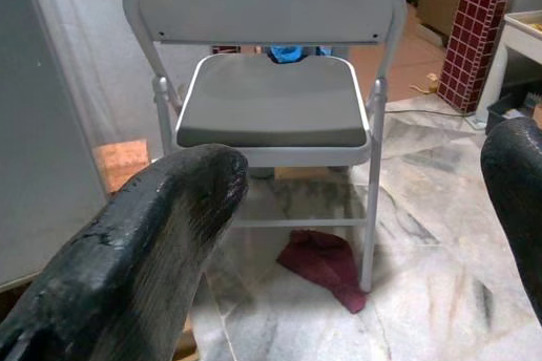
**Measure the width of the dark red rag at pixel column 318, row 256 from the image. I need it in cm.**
Around 13.1 cm across.

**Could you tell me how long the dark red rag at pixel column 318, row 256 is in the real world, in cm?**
It measures roughly 20.5 cm.

